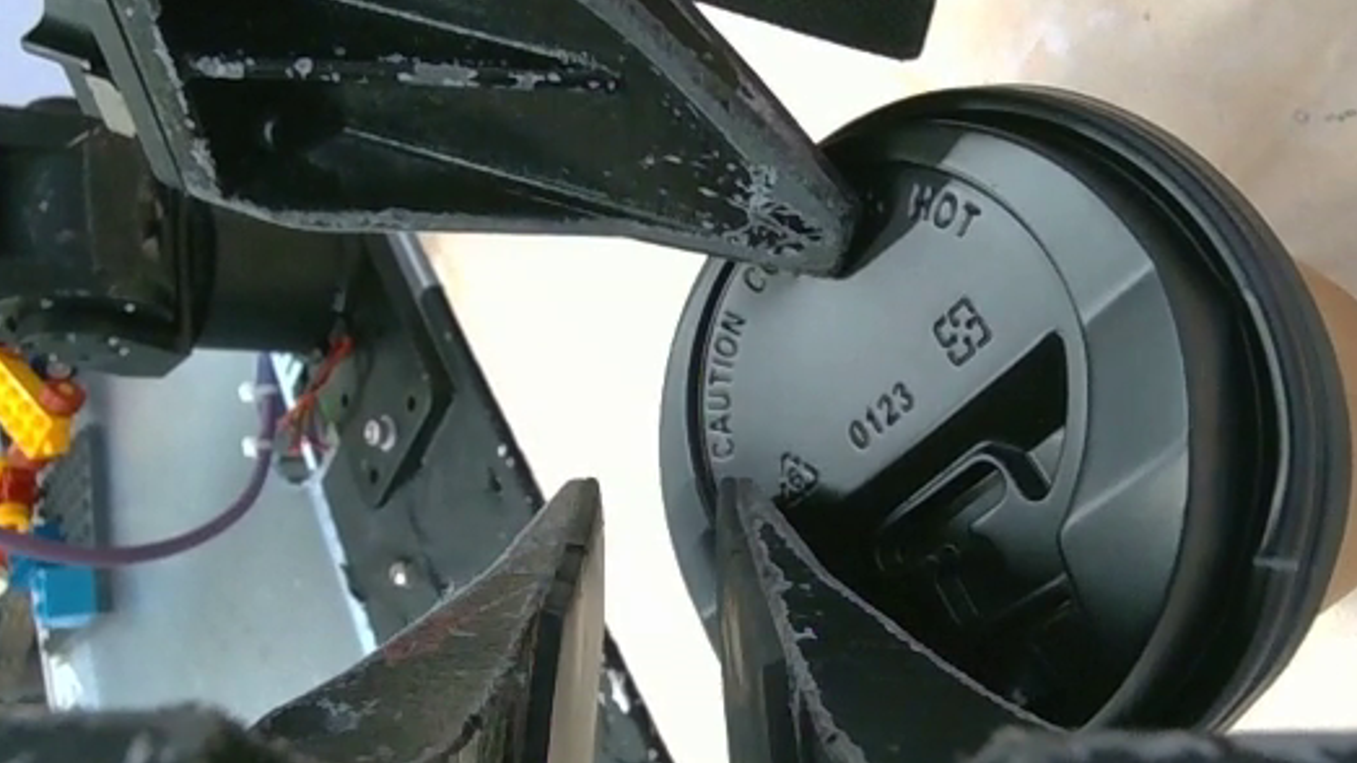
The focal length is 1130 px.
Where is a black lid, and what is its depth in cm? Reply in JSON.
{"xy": [1026, 408], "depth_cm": 12.3}
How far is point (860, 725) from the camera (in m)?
0.072
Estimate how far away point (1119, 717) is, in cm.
11.2
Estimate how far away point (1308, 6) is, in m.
0.197
